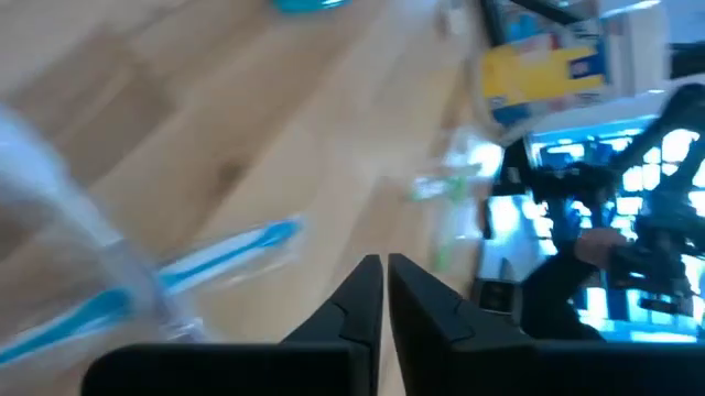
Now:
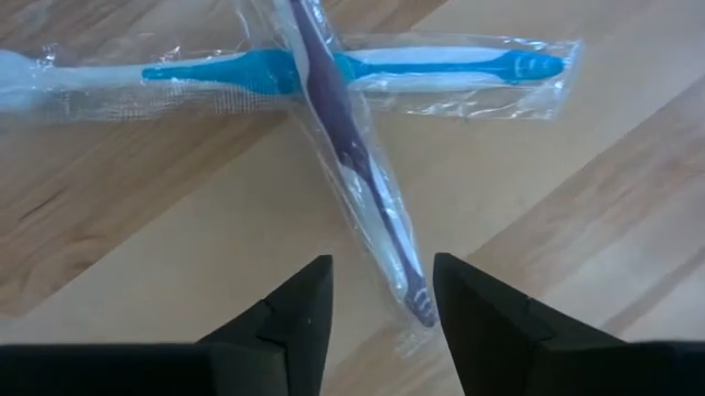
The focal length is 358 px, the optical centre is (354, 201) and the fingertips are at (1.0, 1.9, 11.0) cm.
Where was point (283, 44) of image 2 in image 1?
[116, 281]
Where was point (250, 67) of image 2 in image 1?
[85, 319]
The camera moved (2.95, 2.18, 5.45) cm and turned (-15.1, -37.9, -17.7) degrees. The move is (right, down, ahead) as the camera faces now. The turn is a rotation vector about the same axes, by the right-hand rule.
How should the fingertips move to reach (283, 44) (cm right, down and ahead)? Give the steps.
In image 1: (116, 281)
Lens distortion: small
Without the rotation = (116, 281) rotated by (15.1, 37.9, 17.7) degrees = (382, 149)
Shift in y = 149 − 44 = 105 px
Pixels from centre = 149 − 201 = -52 px
Depth = (focal length × move down − pixels from centre × move ahead) / shift = (358 × 2.18 − (-52) × 5.45) / 105 = (780.44 − (-283.4)) / 105 = 1063.84 / 105 = 10.1 cm
Right of the camera = (x − centre x) × depth / focal length = (283 − 354) × 10.1 / 358 = -2.0 cm
Down from the camera = (y − centre y) × depth / focal length = (44 − 201) × 10.1 / 358 = -4.4 cm
Offset = (right, down, depth) − fingertips = (-2.0, -4.4, 10.1) − (1.0, 1.9, 11.0) = (-3.0, -6.3, -0.9) cm
If I closed now, would that point be between the fingertips? no
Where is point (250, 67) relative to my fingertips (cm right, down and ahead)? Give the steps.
In image 1: (85, 319)
Lens distortion: small
Without the rotation = (85, 319) rotated by (15.1, 37.9, 17.7) degrees = (357, 171)
Shift in x = 357 − 250 = 107 px
Pixels from centre = 357 − 354 = 3 px
Depth = (focal length × move right − pixels from centre × move ahead) / shift = (358 × 2.95 − 3 × 5.45) / 107 = (1056.1 − 16.35) / 107 = 1039.75 / 107 = 9.7 cm
Right of the camera = (x − centre x) × depth / focal length = (250 − 354) × 9.7 / 358 = -2.8 cm
Down from the camera = (y − centre y) × depth / focal length = (67 − 201) × 9.7 / 358 = -3.6 cm
Offset = (right, down, depth) − fingertips = (-2.8, -3.6, 9.7) − (1.0, 1.9, 11.0) = (-3.8, -5.5, -1.3) cm
If I closed now, would that point be between the fingertips? no
